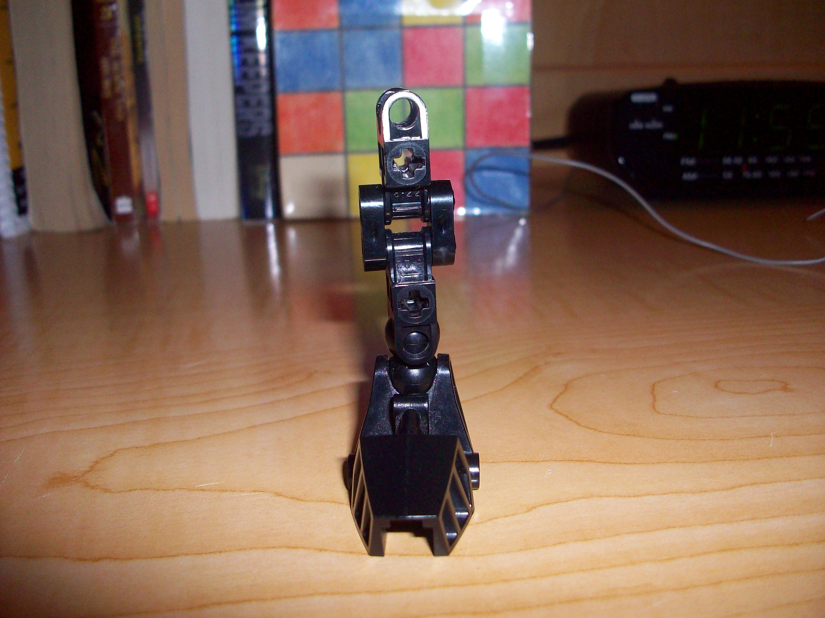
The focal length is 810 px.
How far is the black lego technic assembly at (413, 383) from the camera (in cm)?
14.9
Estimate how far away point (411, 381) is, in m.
0.137
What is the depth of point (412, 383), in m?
0.137
